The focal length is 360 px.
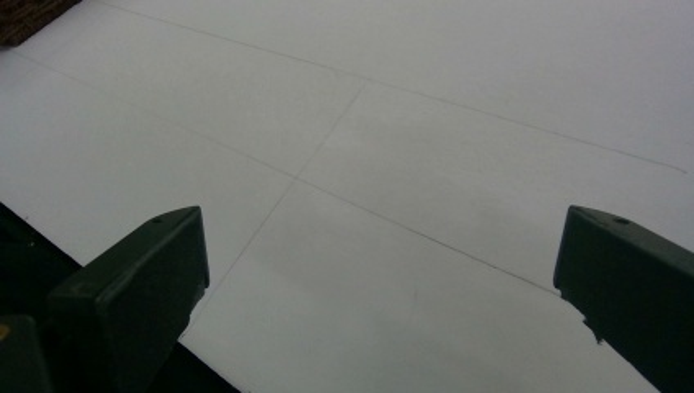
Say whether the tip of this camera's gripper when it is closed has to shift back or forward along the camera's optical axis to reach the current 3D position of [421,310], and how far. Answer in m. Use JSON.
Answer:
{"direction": "forward", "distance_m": 0.057}

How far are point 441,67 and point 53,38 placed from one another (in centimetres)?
37.9

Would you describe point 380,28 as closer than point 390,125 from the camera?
No

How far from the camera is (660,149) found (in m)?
0.194

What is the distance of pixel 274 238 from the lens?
0.201 metres

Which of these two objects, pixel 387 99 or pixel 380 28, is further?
pixel 380 28

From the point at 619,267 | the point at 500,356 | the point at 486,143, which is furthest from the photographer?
the point at 486,143

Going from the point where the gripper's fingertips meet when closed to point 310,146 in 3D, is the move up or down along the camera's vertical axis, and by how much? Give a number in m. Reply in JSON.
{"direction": "up", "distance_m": 0.039}

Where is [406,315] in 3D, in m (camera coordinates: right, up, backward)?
(0.029, -0.057, -0.170)

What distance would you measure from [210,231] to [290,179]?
0.057 metres

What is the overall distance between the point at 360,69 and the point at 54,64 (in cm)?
29.0

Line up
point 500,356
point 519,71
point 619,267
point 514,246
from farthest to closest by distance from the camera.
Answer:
point 519,71
point 514,246
point 500,356
point 619,267

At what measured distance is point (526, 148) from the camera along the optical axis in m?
0.207

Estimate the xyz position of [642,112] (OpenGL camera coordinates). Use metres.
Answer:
(0.174, 0.049, -0.208)

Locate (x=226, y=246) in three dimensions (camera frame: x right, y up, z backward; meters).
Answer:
(-0.068, -0.029, -0.203)

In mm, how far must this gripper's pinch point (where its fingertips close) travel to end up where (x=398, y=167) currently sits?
106

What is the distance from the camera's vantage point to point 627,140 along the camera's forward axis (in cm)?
20.0

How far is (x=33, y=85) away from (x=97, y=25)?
87mm

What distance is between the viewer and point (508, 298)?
16.7cm

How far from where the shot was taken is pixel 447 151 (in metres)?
0.214

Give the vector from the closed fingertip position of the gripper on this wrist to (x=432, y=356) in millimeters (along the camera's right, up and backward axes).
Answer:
(30, -65, -46)

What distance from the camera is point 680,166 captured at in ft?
0.617

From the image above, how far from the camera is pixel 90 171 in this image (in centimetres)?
25.0

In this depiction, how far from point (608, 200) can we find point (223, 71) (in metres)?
0.275

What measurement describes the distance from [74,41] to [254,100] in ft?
0.744

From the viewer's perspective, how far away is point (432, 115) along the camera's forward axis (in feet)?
0.753

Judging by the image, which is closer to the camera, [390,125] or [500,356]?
[500,356]
